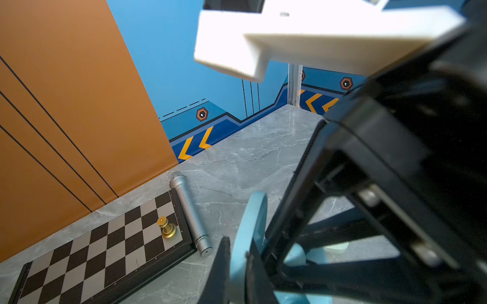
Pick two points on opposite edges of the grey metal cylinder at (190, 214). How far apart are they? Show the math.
Physical size ≈ 22.4 cm
Edges: (174, 171), (206, 255)
Size in pixels = √((206 - 174)² + (255 - 171)²) = 90 px
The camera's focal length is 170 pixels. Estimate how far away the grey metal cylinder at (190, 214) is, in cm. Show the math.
Distance = focal length × physical size / size in pixels = 170 × 22.4 / 90 = 42.3 cm
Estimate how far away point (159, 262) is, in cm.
32.1
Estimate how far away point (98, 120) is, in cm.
42.7
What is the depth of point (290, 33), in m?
0.061
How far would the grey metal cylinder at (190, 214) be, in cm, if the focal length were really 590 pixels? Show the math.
Distance = focal length × physical size / size in pixels = 590 × 22.4 / 90 = 146.8 cm
